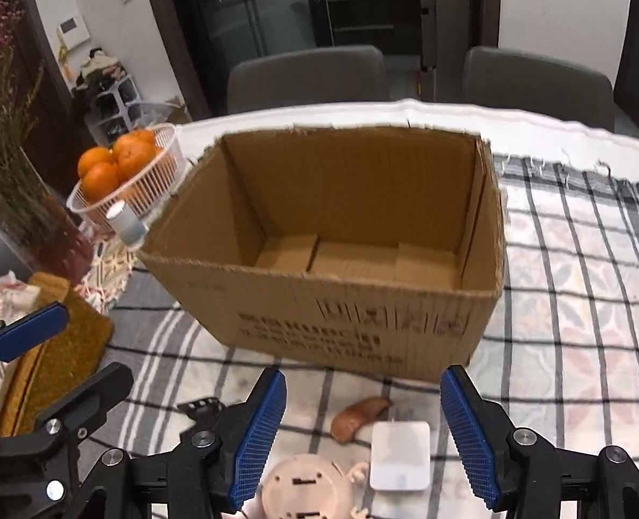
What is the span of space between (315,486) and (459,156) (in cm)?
27.0

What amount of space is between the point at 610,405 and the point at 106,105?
217.7 cm

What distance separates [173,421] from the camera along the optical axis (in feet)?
0.913

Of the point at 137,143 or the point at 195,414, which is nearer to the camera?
the point at 195,414

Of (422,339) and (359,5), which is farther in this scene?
(359,5)

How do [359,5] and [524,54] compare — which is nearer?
[524,54]

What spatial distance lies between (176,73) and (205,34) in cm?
26.2

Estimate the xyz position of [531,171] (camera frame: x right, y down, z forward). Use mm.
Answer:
(306, -138, 402)

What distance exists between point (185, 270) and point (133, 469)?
0.147m

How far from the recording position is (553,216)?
34.2cm

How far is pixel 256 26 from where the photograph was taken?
1313mm

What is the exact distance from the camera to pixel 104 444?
270 mm

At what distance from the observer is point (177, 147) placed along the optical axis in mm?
556

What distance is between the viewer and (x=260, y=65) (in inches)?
25.48

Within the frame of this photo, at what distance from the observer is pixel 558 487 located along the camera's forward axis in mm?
42

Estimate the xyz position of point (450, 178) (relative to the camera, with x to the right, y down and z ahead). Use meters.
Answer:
(0.107, -0.070, 0.255)

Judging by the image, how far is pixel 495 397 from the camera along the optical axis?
23.2 cm
